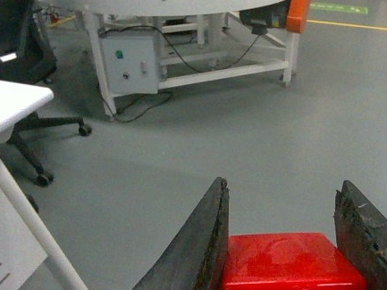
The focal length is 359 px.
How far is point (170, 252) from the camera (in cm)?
7.1
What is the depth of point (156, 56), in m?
1.88
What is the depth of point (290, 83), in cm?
247.4
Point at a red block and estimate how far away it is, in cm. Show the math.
Pixel: (288, 272)
Edge pixels: (223, 276), (362, 276)
Apparent span = 362 - 223 = 139 px
True span: about 3.1 cm
Depth = focal length * true span / apparent span = 359 * 3.1 / 139 = 8.0 cm
